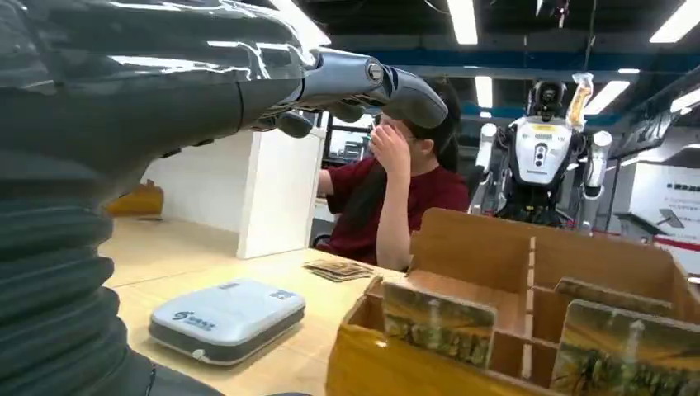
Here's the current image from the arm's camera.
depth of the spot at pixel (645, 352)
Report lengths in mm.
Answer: 152 millimeters from the camera.
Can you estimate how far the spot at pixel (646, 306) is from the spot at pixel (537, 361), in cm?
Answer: About 7.3 centimeters.
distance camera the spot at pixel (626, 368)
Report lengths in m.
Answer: 0.157 meters from the camera.
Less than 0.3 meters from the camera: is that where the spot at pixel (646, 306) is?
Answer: yes
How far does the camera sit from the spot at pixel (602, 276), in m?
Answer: Depth: 0.269 meters.
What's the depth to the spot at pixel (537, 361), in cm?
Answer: That's 18.4 centimeters.
